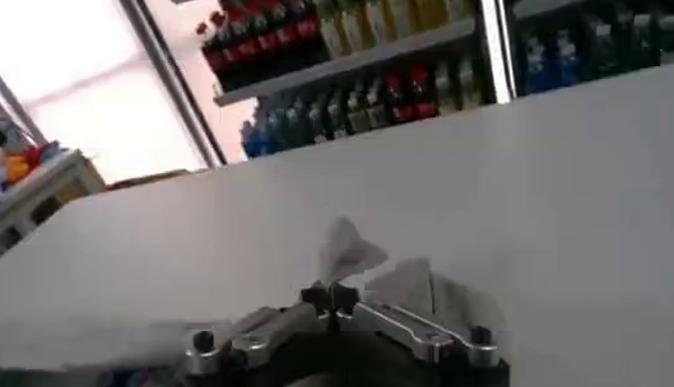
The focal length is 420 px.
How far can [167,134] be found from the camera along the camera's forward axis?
8.146 feet

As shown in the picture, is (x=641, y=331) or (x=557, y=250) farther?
(x=557, y=250)

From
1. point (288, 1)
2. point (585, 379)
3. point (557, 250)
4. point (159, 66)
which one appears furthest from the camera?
point (159, 66)

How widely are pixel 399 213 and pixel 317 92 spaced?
1.256 metres

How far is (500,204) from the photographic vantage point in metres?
0.380

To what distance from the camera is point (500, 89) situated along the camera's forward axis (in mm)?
1182

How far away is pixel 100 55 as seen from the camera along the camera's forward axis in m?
2.293

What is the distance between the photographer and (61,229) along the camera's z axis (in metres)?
0.733

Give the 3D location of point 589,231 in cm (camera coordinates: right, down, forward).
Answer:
(19.0, 2.9, 32.4)

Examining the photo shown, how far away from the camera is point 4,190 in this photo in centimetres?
118.6

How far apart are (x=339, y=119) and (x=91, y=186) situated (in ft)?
2.851

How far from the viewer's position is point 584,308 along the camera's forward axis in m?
0.272

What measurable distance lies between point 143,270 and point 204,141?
78.91 inches

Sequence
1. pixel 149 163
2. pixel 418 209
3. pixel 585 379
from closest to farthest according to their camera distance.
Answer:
pixel 585 379 < pixel 418 209 < pixel 149 163

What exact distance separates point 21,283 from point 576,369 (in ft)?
2.340

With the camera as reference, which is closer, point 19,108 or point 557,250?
point 557,250

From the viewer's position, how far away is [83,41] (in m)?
2.266

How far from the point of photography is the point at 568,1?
43.17 inches

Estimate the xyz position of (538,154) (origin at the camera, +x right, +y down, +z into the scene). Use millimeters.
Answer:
(198, -38, 425)

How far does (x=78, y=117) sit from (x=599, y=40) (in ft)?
8.990

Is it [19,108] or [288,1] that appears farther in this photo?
[19,108]

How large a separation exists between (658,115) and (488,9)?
756mm

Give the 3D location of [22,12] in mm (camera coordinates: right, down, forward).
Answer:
(-1740, -1002, 2262)
